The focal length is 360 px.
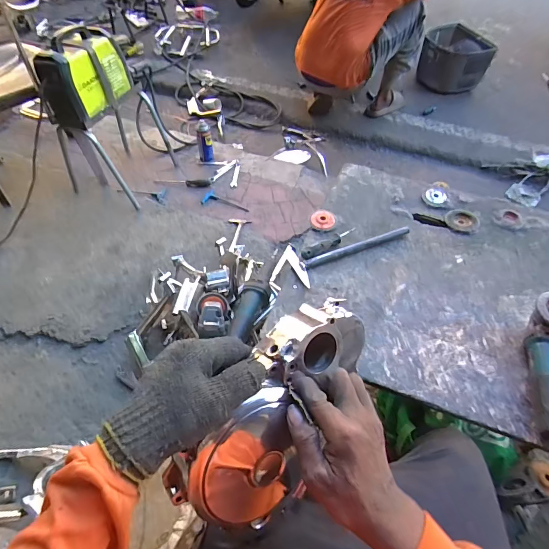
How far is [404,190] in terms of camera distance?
1.082 metres

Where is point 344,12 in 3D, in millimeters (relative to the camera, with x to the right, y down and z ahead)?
(372, -1388, 1896)

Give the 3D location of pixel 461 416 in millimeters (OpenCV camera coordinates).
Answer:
(347, 263, 664)

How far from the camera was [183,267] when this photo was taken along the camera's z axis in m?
1.216

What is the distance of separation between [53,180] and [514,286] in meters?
1.852

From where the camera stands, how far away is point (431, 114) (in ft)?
7.992

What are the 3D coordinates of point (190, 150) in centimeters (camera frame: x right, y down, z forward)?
(-44.1, -64.9, 187.5)

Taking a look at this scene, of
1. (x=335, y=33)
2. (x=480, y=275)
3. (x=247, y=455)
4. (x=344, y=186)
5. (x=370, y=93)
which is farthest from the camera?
(x=370, y=93)

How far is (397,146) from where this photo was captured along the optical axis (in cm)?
221.5

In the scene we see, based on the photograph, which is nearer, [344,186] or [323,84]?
[344,186]

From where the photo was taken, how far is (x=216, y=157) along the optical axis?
181.9cm

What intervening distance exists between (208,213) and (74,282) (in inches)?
22.66

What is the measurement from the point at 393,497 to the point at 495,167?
2.311m

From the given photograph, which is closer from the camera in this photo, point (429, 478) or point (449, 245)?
point (429, 478)

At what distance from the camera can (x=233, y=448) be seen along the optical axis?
39.2 cm

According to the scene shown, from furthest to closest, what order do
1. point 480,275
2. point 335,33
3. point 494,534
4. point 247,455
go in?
point 335,33
point 480,275
point 494,534
point 247,455

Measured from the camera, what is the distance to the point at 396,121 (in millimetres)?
2362

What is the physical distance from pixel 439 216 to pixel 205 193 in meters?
1.000

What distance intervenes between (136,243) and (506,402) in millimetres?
1292

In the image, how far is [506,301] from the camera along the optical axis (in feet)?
2.729

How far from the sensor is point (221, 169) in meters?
1.744

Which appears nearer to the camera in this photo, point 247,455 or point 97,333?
point 247,455

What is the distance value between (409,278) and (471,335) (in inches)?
7.13
